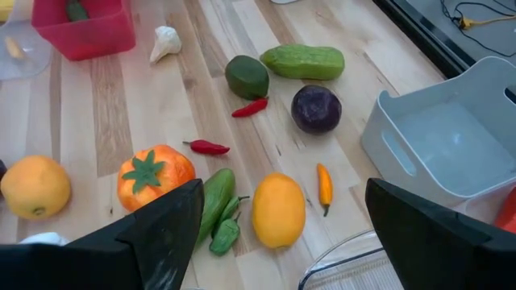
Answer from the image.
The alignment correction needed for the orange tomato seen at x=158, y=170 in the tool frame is 117 mm left and 60 mm down.
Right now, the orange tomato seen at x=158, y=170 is 194 mm from the gripper tips.
